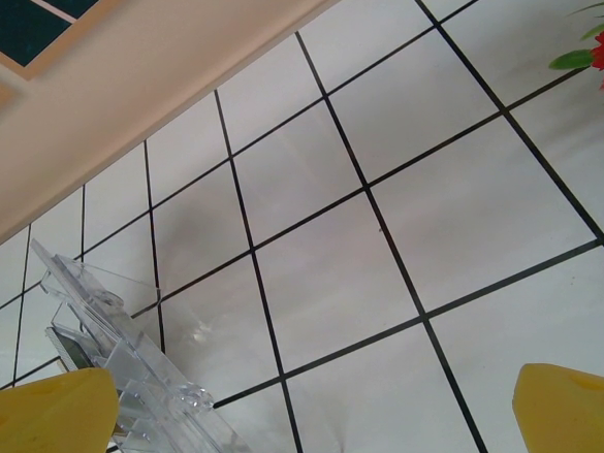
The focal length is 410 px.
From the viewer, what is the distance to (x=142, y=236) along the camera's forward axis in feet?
1.279

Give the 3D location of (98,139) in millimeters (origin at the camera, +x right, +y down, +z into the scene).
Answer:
(-238, -101, 479)

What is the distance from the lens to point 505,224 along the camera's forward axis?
23.3 cm

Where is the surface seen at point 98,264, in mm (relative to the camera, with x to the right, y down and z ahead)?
(-204, 38, 408)

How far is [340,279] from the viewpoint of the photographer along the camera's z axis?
27.1cm

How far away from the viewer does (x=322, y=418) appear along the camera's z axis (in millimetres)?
241

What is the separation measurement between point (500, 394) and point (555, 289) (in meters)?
0.061

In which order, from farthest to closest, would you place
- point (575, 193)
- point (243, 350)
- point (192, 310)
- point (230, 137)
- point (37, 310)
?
1. point (37, 310)
2. point (230, 137)
3. point (192, 310)
4. point (243, 350)
5. point (575, 193)

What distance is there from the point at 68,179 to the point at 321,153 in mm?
356

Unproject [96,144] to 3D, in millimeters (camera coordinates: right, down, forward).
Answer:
(-243, -96, 483)

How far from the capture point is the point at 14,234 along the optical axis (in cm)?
52.3

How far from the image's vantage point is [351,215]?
286mm

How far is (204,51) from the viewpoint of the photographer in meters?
0.426

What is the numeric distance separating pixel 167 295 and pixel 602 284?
0.991 feet

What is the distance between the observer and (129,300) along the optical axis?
0.365 meters

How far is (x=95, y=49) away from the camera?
40.0 cm

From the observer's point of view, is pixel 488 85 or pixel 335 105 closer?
pixel 488 85

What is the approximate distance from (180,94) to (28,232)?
0.262 metres

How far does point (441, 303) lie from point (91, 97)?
1.345 feet

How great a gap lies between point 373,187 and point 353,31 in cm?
15.8

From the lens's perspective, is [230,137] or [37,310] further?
[37,310]

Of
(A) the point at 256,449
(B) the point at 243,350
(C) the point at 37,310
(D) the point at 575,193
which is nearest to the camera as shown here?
(D) the point at 575,193

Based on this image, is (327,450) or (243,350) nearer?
(327,450)
